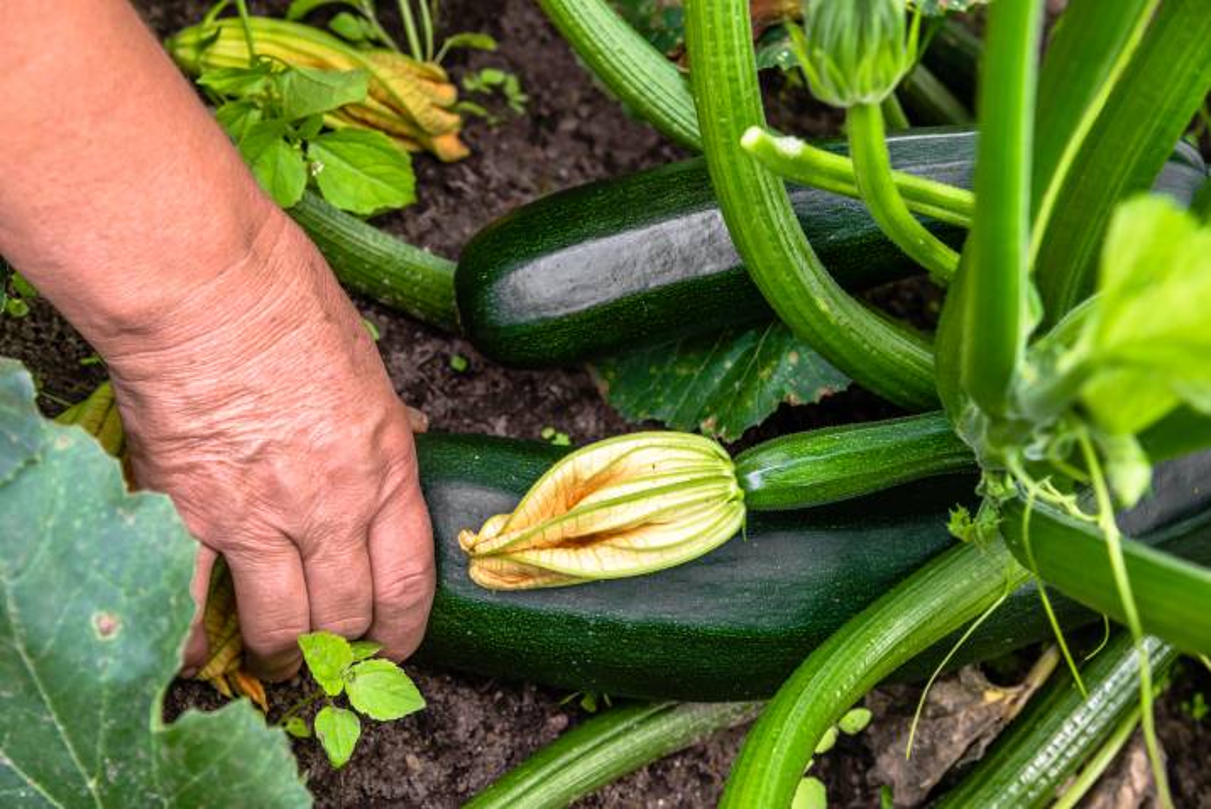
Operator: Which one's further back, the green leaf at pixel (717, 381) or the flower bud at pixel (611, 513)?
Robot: green leaf
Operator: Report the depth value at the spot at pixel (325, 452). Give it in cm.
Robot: 61.7
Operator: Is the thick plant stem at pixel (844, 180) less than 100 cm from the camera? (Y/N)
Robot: Y
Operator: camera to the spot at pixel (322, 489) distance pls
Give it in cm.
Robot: 62.0
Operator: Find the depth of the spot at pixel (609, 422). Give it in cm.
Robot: 79.0
